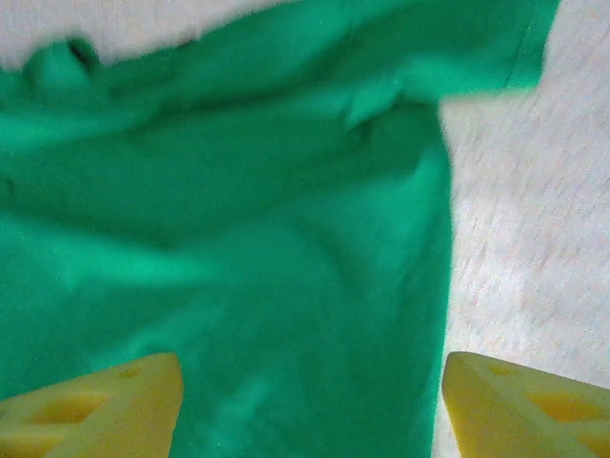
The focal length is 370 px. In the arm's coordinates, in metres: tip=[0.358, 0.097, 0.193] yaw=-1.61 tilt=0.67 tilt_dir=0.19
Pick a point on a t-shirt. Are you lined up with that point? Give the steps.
T-shirt: at (225, 199)
Spot straight below the gripper: (356, 328)
Offset right in the image ≈ -0.102 m
Offset up in the image ≈ 0.100 m
Image right, in the arm's axes = (cos(yaw), sin(yaw)) = (cos(-1.61), sin(-1.61)) = (-0.039, -0.999)
Image up, in the arm's axes = (-sin(yaw), cos(yaw)) = (0.999, -0.039)
Move = offset right × image right + offset up × image up = -0.102 × (-0.039, -0.999) + 0.100 × (0.999, -0.039) = (0.104, 0.098) m
Goal = tip + move = (0.358, 0.097) + (0.104, 0.098) = (0.462, 0.195) m
Length of the move = √(0.104² + 0.098²) = 0.143 m
Lined up (within 0.02 m)? 0.143 ≥ 0.02, so no
